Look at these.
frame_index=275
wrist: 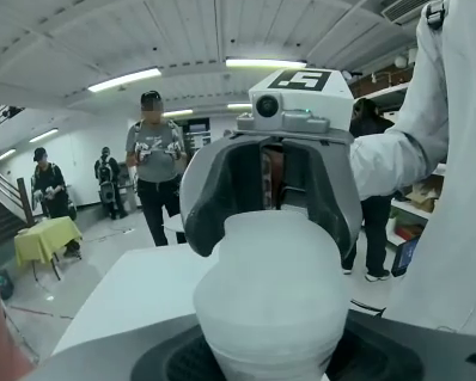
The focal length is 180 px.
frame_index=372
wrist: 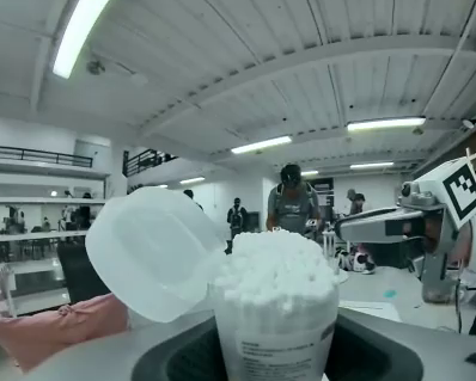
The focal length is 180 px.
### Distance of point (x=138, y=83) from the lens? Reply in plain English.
Approximately 2.05 m.

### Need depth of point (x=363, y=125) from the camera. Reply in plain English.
Approximately 2.60 m.

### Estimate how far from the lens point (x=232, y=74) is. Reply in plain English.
Roughly 2.44 m.

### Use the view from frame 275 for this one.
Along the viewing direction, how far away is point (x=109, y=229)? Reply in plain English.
Looks like 3.87 m.

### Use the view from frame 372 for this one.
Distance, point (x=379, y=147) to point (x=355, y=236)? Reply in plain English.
Somewhere around 5.98 m.

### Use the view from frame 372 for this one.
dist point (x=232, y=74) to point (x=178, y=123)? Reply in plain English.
I get 1.79 m.

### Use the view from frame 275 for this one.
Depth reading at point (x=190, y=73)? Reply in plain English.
Close to 3.65 m.

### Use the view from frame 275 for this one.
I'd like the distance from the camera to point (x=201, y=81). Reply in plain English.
4.61 m or so.

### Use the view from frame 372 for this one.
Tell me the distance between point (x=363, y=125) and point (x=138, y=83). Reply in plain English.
About 3.37 m.

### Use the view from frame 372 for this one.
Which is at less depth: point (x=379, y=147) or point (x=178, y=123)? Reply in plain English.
Point (x=178, y=123) is nearer the lens.

